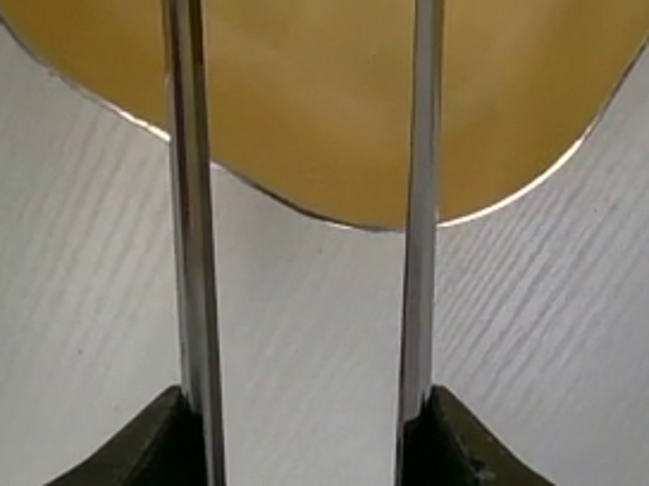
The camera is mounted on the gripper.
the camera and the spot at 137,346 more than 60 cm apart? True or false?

false

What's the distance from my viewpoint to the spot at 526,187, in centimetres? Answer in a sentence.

Along the camera's viewing axis, the spot at 526,187 is 19.6 cm out.

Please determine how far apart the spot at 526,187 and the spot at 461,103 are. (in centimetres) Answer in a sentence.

A straight line from the spot at 526,187 to the spot at 461,103 would be 3.1 cm long.

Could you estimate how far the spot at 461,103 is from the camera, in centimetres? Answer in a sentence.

The distance between the lens and the spot at 461,103 is 21.7 cm.

